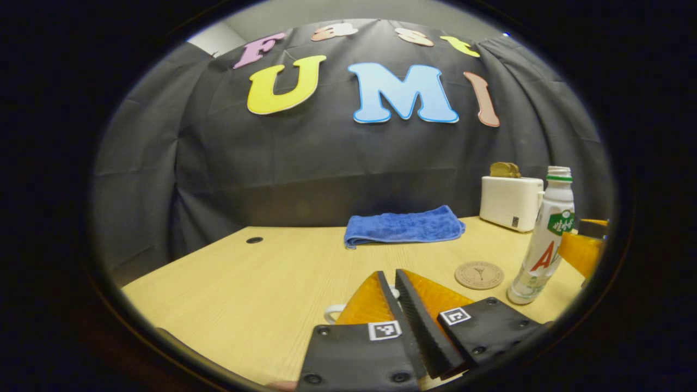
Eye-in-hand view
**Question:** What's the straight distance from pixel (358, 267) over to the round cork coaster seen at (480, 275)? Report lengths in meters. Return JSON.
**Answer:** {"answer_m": 0.243}

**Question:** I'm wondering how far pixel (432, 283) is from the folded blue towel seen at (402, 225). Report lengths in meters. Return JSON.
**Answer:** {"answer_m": 0.394}

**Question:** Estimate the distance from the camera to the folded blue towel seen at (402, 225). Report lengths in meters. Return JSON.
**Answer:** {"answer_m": 0.483}

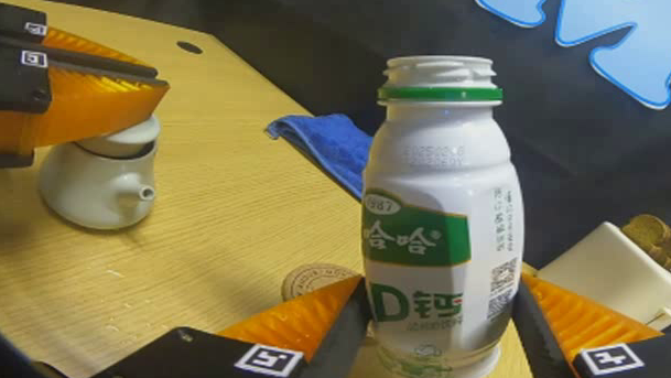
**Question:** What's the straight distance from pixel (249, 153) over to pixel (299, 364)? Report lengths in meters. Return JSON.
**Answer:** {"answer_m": 0.320}

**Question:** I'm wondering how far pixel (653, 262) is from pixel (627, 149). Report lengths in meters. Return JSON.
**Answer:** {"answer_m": 0.240}

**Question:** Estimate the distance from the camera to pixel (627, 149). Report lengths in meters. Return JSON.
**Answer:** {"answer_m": 0.394}

